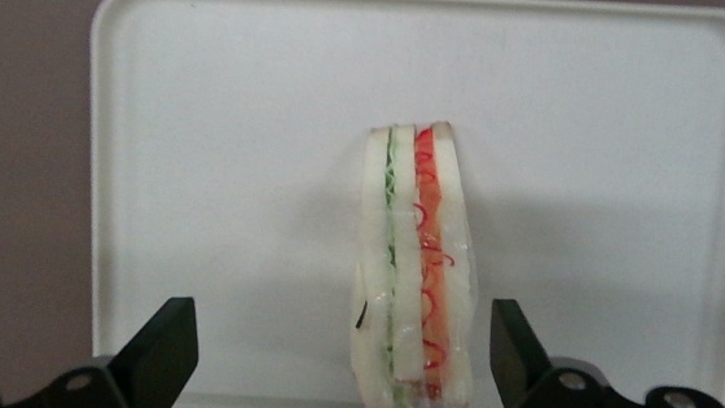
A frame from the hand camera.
The distance from the fingertips to the tray at x=228, y=150 is 6.3 inches.
